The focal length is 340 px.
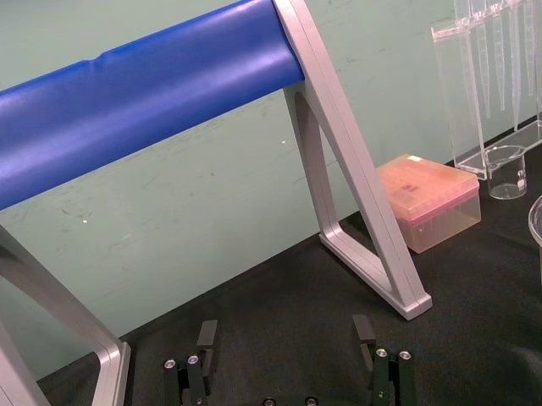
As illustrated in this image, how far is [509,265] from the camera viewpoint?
10.35 inches

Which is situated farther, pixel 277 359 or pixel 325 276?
pixel 325 276

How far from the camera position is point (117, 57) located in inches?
8.52

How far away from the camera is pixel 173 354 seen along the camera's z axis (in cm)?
34.6

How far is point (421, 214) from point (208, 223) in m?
0.45

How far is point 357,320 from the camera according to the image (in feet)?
0.55

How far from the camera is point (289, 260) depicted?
393mm

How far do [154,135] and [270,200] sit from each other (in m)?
0.46

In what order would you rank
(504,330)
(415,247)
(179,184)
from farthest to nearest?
(179,184), (415,247), (504,330)

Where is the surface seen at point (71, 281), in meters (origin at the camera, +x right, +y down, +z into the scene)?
(-0.388, 0.150, 0.638)

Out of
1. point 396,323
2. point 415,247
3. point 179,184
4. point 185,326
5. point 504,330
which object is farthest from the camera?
point 179,184

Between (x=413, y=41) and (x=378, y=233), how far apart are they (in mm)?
588

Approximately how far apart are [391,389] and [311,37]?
0.21m

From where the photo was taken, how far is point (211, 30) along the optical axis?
8.81 inches

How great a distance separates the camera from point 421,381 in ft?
0.71

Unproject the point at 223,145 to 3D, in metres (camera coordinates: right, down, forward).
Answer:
(-0.093, -0.105, 0.614)

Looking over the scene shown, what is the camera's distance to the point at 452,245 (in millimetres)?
305

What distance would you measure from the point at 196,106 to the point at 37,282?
216 millimetres

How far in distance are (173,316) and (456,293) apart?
1.020 feet

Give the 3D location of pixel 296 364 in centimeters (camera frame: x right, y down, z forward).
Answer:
(1.8, 12.9, 26.7)

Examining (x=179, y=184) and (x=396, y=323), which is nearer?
(x=396, y=323)

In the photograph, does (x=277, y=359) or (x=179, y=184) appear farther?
(x=179, y=184)

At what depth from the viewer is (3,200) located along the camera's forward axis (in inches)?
8.62
